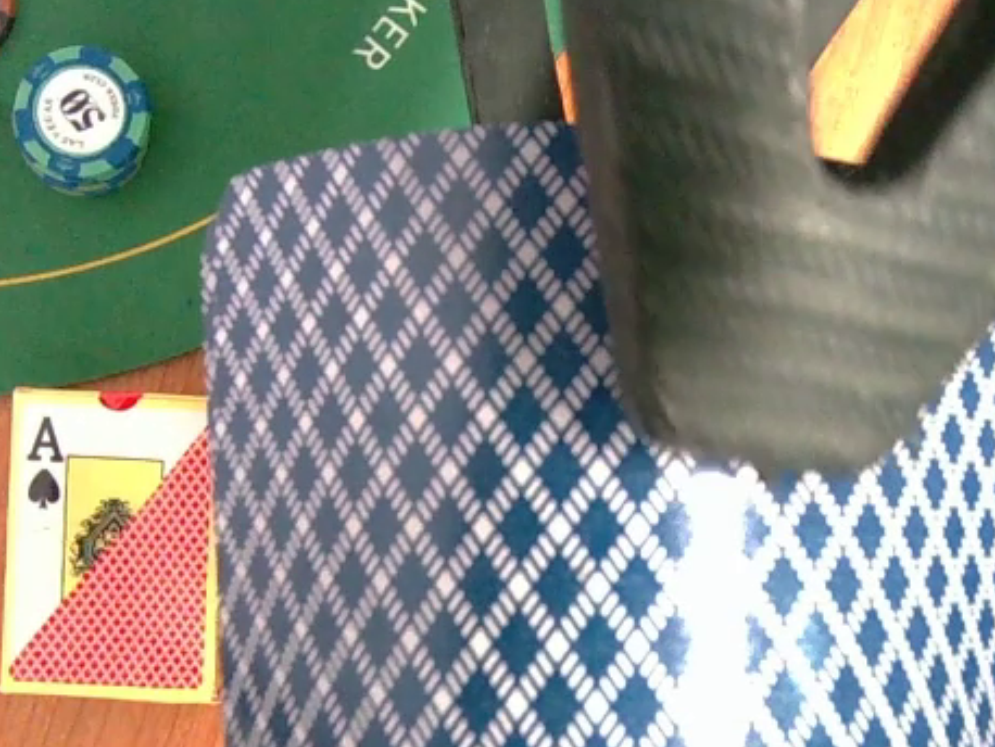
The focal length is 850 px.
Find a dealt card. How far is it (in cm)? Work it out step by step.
Location: (109, 530)
Opposite edges: (108, 696), (119, 395)
Size in the image = √((119 − 108)² + (696 − 395)²) = 301 px
Actual size ≈ 9.0 cm
Distance from the camera = focal length × actual size ÷ size in the image = 850 × 9.0 ÷ 301 = 25.4 cm
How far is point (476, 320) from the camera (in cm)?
4.9
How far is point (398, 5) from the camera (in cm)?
27.2
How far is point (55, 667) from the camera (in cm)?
25.1
